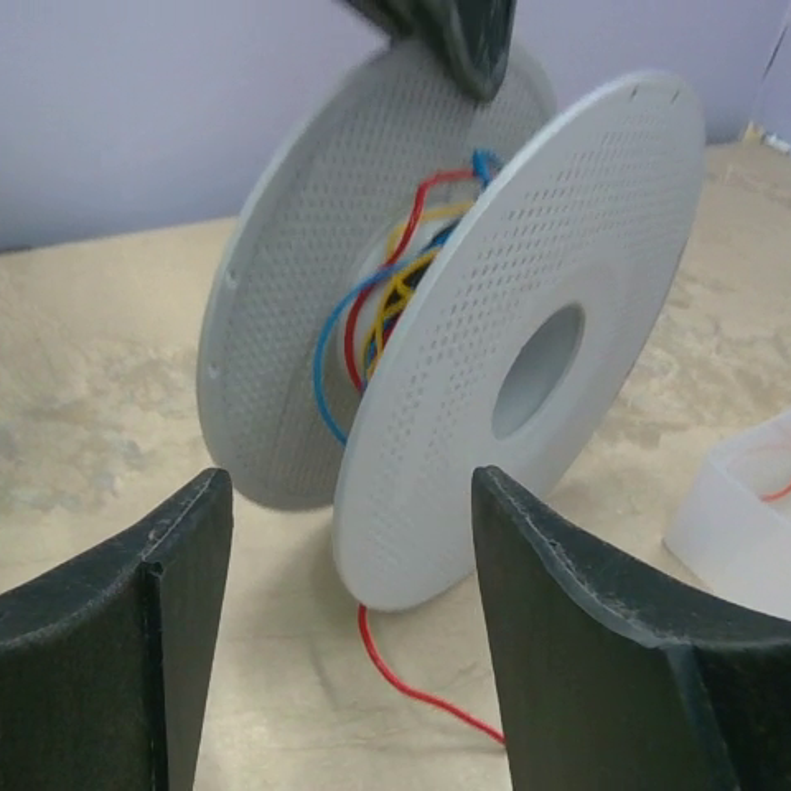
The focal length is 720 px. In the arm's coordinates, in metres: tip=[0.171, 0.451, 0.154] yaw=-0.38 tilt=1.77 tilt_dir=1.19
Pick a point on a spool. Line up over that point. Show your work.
Spool: at (521, 330)
Spot straight below the gripper: (349, 782)
Error right in the picture ≈ 0.049 m
Error up in the picture ≈ 0.068 m
Picture right, in the arm's axes = (cos(yaw), sin(yaw)) = (cos(-0.38), sin(-0.38)) = (0.929, -0.371)
Picture up, in the arm's axes = (-sin(yaw), cos(yaw)) = (0.371, 0.929)
Move = error right · picture right + error up · picture up = 0.049 · (0.929, -0.371) + 0.068 · (0.371, 0.929) = (0.071, 0.045) m
Goal = tip + move = (0.171, 0.451) + (0.071, 0.045) = (0.242, 0.496) m
Length of the move = √(0.071² + 0.045²) = 0.084 m
Lined up already (within 0.02 m)? 0.084 ≥ 0.02, so no
